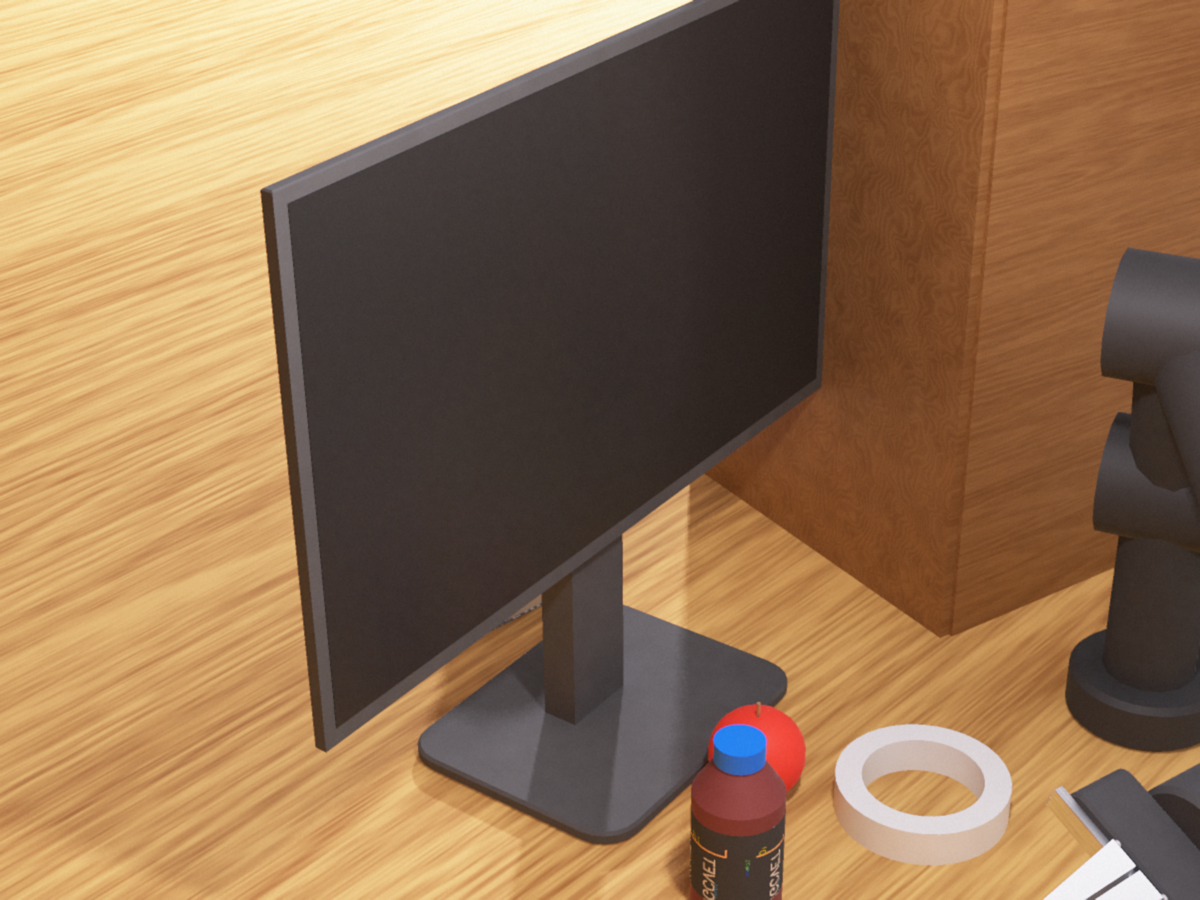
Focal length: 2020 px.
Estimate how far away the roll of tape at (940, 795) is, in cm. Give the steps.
Real size ≈ 10.8 cm
Endpoints: (834, 795), (1010, 795)
Size in the image = 1010 - 834 = 176 px
Distance from the camera = focal length · real size / size in the image = 2020 · 10.8 / 176 = 124.0 cm
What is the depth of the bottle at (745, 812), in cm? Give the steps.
Real size ≈ 5.3 cm
Endpoints: (691, 812), (785, 812)
Size in the image = 785 - 691 = 94 px
Distance from the camera = focal length · real size / size in the image = 2020 · 5.3 / 94 = 113.9 cm
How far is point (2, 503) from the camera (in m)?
1.608
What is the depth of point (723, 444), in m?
1.366
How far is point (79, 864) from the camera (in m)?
1.228
